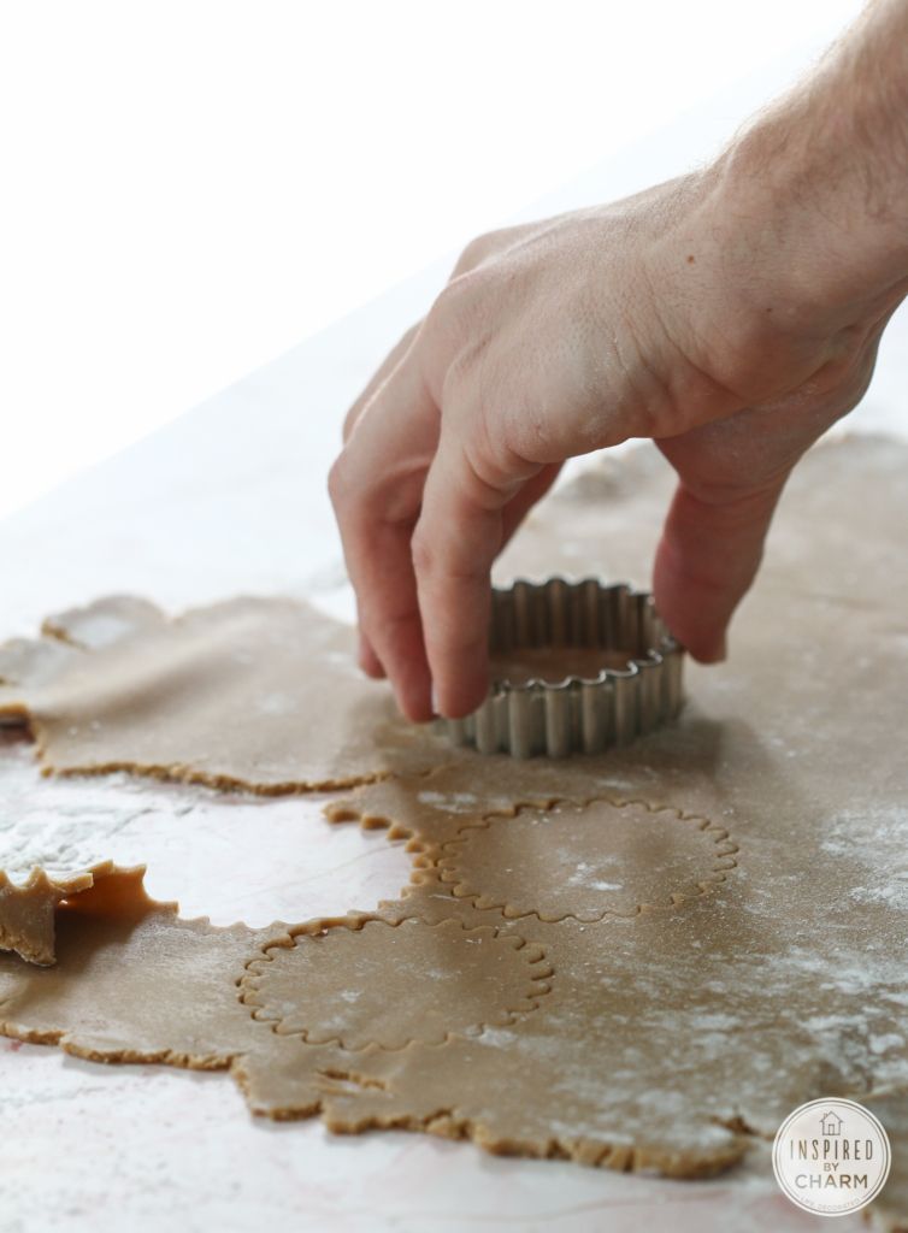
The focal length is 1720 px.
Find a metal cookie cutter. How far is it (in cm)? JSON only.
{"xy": [575, 695], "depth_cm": 36.4}
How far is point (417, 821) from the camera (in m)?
0.344
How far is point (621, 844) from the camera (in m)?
0.330
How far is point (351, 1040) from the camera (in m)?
0.280
